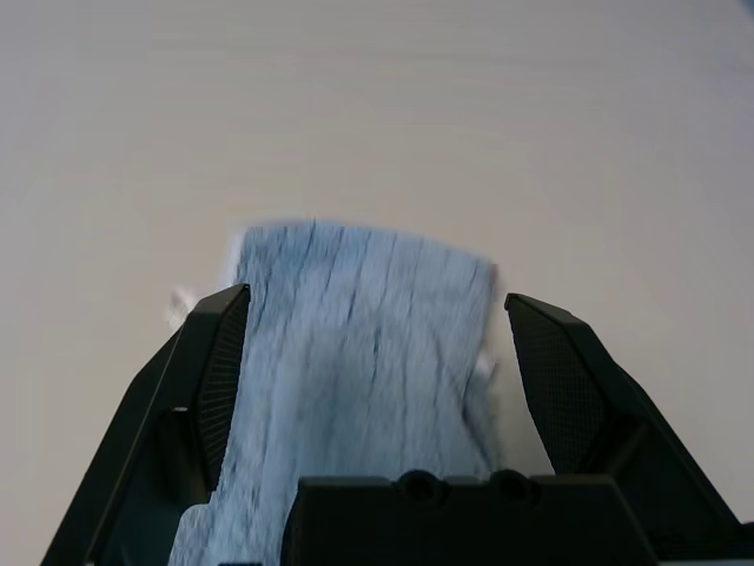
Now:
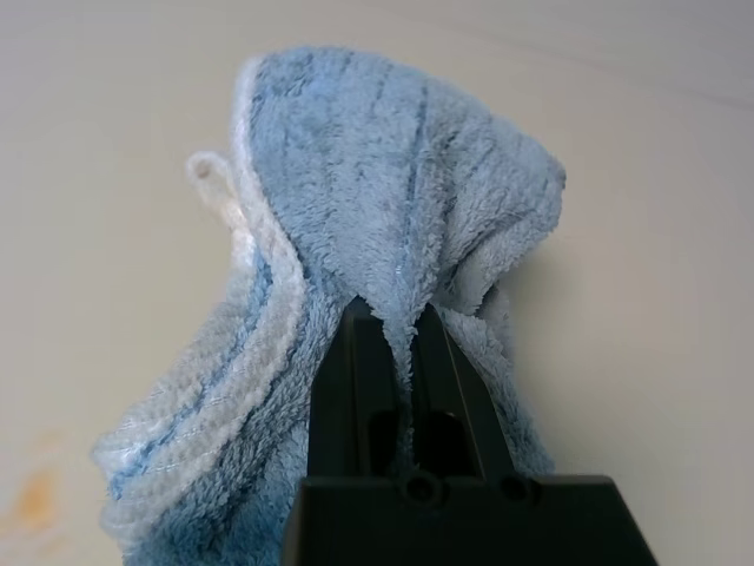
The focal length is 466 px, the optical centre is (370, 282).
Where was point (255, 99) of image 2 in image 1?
moved
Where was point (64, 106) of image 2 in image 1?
out of view
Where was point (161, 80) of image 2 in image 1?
out of view
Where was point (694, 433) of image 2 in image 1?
hidden
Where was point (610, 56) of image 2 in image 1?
[443, 83]
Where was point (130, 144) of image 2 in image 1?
out of view
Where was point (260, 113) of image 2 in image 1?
moved
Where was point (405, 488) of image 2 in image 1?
on the gripper
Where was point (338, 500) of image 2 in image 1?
on the gripper
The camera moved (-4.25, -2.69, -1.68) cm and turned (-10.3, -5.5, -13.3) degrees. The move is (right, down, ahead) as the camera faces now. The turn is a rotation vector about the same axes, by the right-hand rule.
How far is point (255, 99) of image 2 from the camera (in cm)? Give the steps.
Match in image 1: it moved, so can't triangulate
Estimated depth ≈ 13.4 cm
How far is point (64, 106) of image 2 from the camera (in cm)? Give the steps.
Match in image 1: out of view, so can't triangulate
Estimated depth ≈ 28.8 cm
